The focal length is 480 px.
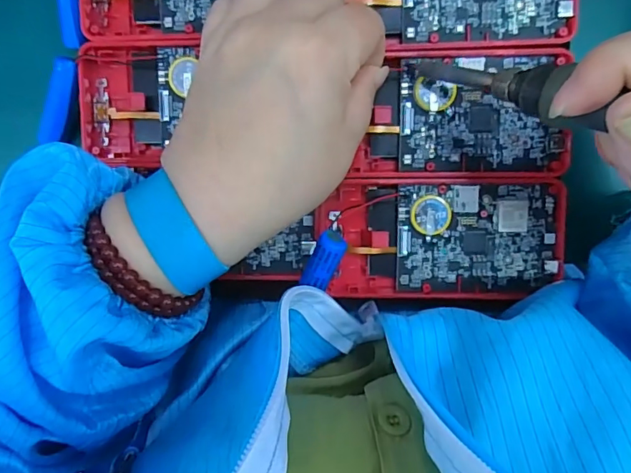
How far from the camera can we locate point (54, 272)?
16.7 cm

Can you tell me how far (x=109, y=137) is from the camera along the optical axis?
0.840ft

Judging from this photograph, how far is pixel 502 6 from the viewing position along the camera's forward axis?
0.769 feet

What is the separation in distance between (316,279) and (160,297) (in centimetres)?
7.8

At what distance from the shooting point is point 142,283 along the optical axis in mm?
186

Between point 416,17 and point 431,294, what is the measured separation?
0.462ft

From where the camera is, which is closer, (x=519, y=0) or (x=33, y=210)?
(x=33, y=210)

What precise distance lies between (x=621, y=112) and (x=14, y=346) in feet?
0.689

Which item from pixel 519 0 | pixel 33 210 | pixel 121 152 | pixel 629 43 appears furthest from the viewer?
pixel 121 152

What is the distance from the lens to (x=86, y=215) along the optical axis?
0.191 meters

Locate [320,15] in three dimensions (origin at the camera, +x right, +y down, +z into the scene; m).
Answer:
(0.002, -0.088, 0.187)

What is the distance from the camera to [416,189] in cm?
24.7

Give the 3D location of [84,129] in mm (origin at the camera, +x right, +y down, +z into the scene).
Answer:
(-122, -56, 250)

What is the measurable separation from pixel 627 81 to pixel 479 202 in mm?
105

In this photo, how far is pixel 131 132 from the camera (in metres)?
0.257

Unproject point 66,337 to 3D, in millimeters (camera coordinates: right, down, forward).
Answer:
(-83, 33, 161)

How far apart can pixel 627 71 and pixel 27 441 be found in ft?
0.807

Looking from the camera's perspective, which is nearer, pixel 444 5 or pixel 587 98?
pixel 587 98

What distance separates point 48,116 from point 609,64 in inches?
10.17

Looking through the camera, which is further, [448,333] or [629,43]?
[448,333]

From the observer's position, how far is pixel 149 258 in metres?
0.184

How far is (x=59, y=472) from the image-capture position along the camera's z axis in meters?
0.206

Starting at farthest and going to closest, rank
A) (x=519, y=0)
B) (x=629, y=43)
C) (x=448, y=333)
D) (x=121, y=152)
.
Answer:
(x=121, y=152)
(x=519, y=0)
(x=448, y=333)
(x=629, y=43)
